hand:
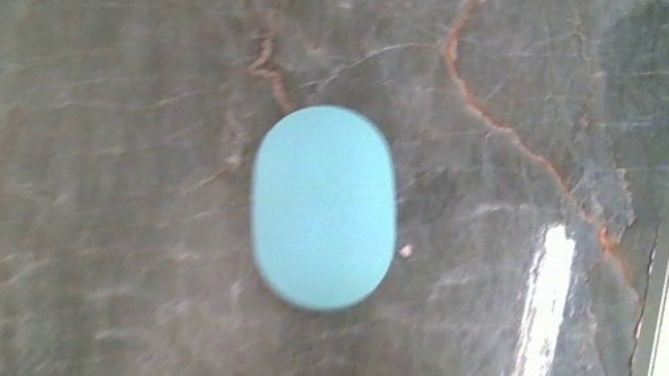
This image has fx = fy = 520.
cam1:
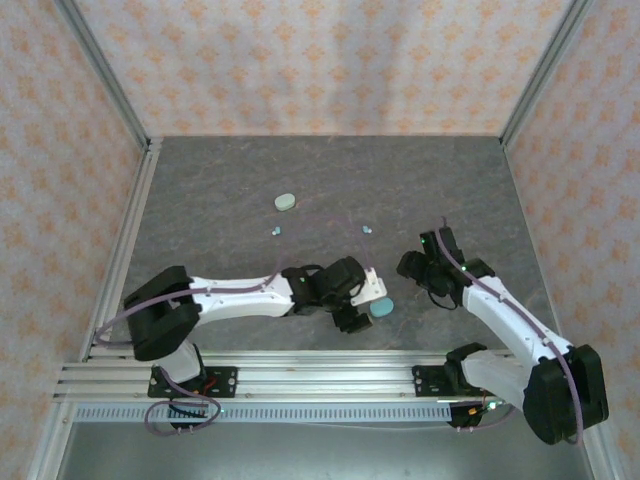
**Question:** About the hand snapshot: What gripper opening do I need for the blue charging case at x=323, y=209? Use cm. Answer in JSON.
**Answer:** {"answer_cm": 4.1}

